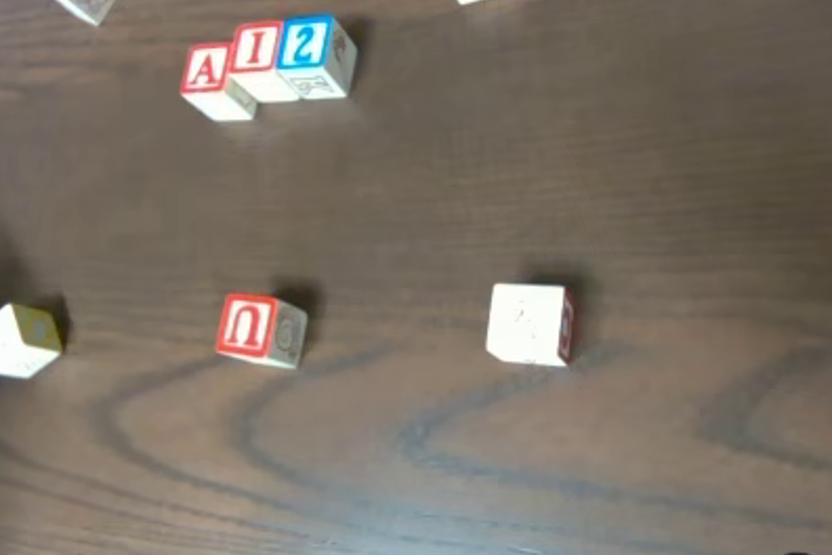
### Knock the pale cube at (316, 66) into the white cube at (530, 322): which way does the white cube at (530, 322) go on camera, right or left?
right

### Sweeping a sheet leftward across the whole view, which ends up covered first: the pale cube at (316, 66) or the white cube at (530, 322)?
the white cube

